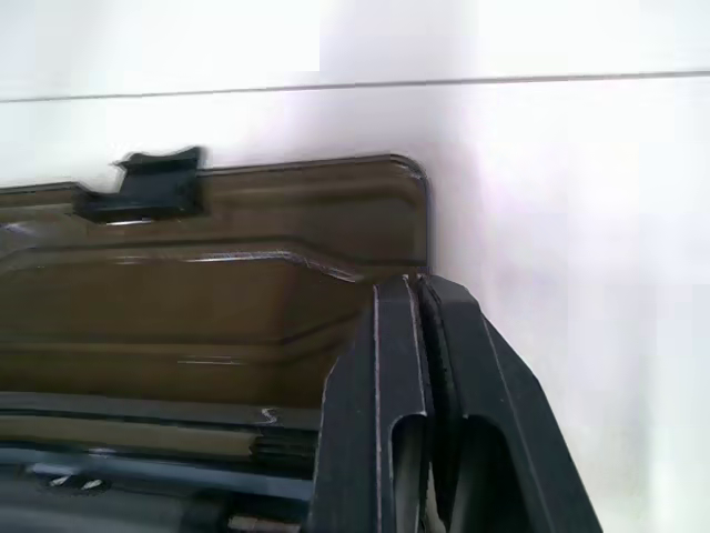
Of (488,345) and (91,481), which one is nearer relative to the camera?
(488,345)

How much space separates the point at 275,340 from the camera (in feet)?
0.42

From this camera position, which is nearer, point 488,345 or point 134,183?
point 488,345

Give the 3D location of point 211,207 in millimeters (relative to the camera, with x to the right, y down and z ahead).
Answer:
(-48, -21, 154)

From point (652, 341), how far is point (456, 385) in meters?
0.09

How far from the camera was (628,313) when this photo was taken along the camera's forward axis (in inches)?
4.73

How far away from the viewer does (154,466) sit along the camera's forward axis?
114 mm

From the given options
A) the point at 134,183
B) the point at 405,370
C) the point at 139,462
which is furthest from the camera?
the point at 134,183

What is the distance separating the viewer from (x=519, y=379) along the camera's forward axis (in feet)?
0.20

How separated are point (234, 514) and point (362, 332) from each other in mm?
68

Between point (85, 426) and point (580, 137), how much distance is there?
0.17m

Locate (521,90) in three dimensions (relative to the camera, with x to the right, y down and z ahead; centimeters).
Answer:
(5.9, -6.0, 14.9)

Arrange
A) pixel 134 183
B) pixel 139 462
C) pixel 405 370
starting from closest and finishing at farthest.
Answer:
pixel 405 370, pixel 139 462, pixel 134 183

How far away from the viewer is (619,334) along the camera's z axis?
0.390ft

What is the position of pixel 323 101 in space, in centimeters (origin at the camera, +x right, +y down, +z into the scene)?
(-1.0, -6.4, 17.1)

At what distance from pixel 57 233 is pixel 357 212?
0.12 m

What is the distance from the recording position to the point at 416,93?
6.29 inches

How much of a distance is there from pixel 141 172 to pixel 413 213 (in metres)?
0.11

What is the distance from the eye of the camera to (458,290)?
79 millimetres

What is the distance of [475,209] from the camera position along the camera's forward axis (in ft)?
0.46

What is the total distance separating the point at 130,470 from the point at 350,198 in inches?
3.87

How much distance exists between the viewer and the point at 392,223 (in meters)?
0.13

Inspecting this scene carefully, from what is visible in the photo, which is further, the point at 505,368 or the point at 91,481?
the point at 91,481
